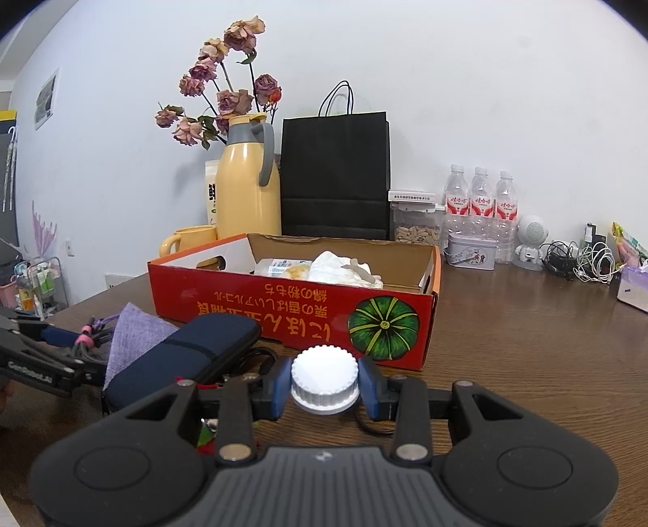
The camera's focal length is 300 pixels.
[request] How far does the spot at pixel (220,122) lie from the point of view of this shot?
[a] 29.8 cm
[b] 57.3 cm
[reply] b
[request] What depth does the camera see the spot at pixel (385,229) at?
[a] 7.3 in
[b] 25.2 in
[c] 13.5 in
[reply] b
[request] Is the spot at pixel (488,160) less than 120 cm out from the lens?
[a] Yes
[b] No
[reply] a
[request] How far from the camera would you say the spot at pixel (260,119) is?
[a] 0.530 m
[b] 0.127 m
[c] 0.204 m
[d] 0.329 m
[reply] a
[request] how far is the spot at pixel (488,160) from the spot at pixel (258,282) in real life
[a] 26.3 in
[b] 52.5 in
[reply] a
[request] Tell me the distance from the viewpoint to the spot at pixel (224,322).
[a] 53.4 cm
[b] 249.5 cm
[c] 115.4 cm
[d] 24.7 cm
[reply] d
